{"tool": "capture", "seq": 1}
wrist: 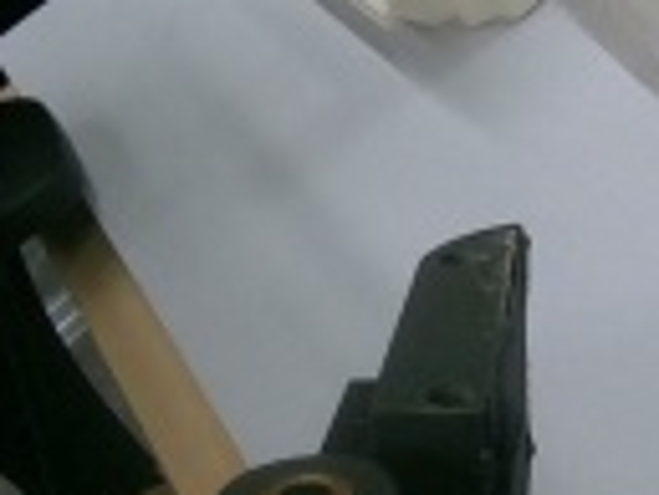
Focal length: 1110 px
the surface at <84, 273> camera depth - 57 cm
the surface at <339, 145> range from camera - 52 cm
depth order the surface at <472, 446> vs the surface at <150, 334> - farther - the surface at <150, 334>
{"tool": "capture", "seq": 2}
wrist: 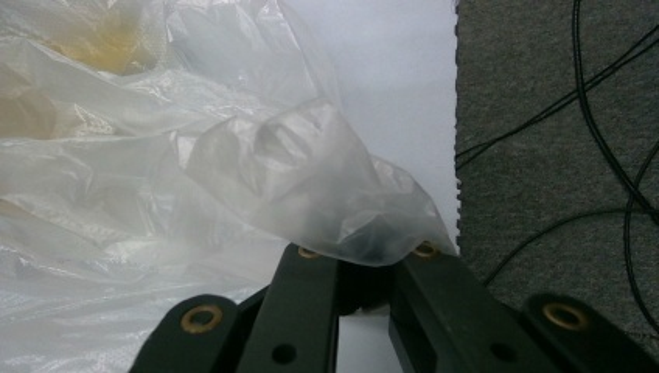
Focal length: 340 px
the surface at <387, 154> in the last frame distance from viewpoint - 12 cm
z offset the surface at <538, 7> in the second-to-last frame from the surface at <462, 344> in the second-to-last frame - 41 cm
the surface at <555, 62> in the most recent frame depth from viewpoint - 78 cm
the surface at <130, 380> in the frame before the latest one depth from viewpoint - 51 cm
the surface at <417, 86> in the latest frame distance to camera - 12 cm
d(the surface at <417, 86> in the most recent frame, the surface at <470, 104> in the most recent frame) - 79 cm
